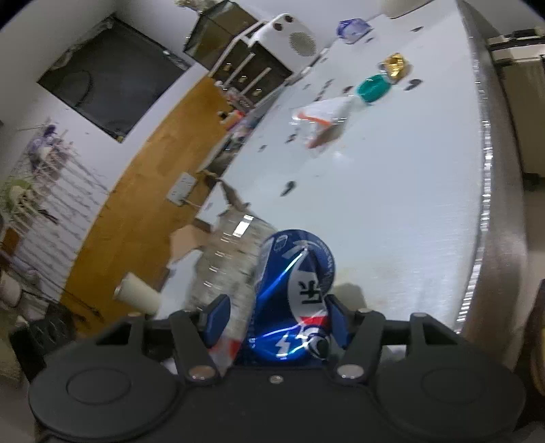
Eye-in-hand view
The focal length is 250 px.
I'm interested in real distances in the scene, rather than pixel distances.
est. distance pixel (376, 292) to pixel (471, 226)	7.6cm
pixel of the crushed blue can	(292, 292)
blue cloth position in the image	not visible
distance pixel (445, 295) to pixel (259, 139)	62.9cm
